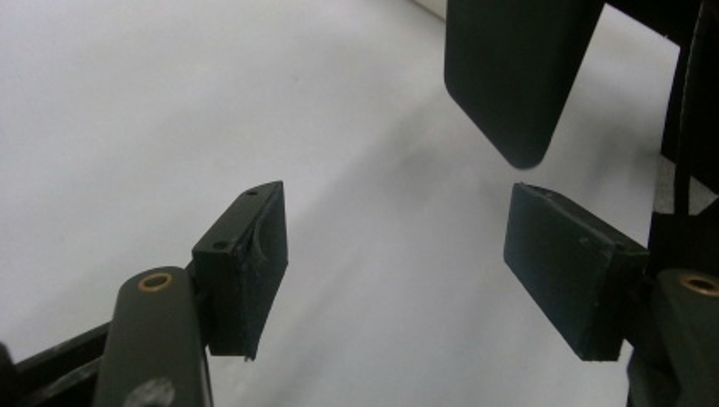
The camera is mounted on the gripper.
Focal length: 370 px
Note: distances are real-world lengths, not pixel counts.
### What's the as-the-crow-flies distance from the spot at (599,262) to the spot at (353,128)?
roughly 173 mm

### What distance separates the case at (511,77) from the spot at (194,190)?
roughly 154 mm

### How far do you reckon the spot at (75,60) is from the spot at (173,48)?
roughly 52 mm

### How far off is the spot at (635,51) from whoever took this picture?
roughly 393 mm

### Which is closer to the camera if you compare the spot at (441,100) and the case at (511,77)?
the case at (511,77)

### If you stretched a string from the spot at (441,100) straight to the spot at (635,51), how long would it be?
roughly 284 mm

